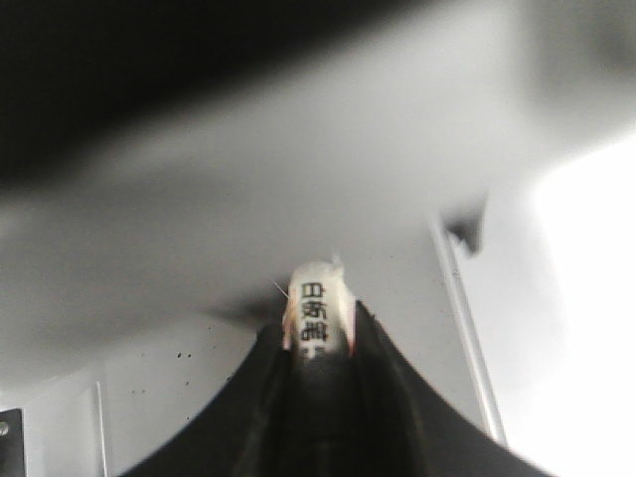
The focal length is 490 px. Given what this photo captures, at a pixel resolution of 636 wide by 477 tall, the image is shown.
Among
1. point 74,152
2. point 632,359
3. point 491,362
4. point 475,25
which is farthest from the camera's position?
point 491,362

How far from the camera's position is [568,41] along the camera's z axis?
12.0 cm

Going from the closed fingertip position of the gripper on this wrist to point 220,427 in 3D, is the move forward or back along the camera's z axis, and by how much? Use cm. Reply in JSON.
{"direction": "back", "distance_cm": 4.3}

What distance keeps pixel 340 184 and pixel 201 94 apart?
4.9 centimetres

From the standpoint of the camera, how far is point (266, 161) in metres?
0.14

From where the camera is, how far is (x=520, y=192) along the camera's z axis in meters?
0.34

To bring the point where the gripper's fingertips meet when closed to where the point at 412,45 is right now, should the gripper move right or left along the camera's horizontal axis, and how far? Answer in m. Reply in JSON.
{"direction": "right", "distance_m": 0.021}

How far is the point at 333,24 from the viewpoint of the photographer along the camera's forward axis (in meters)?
0.13

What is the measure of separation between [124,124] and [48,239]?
0.177 ft

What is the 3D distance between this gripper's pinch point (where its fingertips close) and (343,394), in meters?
0.04

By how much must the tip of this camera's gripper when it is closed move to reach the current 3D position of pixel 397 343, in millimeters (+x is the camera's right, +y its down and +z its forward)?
(66, 66, 297)

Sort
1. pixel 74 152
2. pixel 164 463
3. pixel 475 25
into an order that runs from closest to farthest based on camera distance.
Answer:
pixel 164 463 < pixel 475 25 < pixel 74 152

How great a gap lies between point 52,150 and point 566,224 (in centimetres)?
28.2

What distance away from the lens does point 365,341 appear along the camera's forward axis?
3.83 inches

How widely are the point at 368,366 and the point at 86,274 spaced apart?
0.432 feet

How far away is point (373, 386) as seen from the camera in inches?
3.29

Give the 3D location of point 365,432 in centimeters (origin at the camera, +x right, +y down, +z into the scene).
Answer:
(0.7, 3.0, 7.2)

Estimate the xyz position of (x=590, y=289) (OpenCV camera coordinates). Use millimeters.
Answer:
(164, 37, 293)

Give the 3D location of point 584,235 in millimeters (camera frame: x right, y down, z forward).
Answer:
(161, 5, 294)

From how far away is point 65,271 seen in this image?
0.18m

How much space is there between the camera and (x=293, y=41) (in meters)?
0.13

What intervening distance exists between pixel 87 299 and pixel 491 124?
0.16 metres

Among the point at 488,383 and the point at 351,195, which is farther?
the point at 488,383

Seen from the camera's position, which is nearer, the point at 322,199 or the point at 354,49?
the point at 354,49

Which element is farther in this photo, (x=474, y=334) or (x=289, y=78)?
(x=474, y=334)

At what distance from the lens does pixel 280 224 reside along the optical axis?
0.17m
